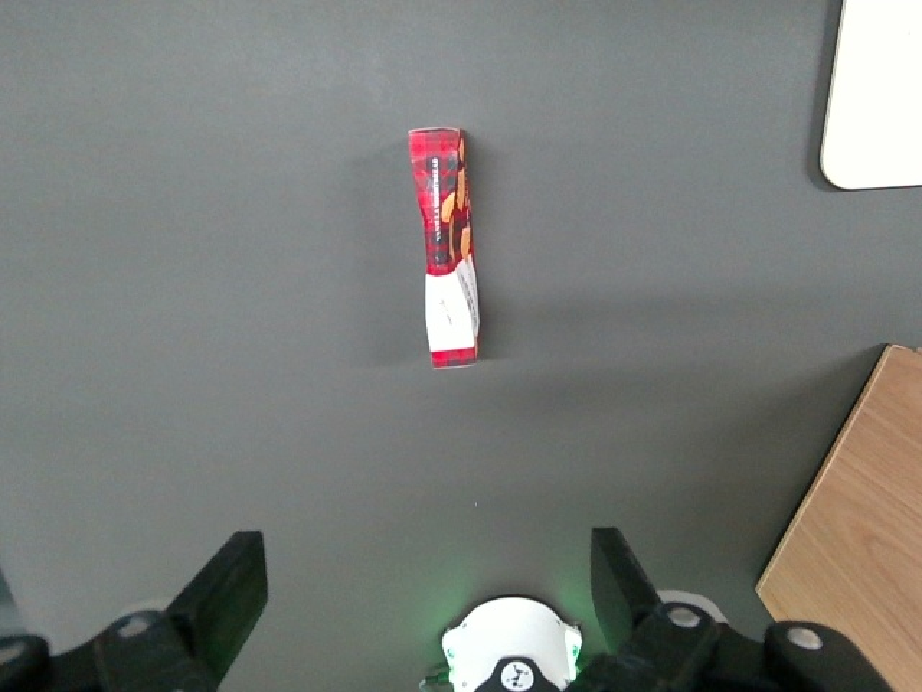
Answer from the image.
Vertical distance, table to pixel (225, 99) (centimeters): 0.0
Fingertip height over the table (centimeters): 45.8
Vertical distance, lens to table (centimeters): 59.5
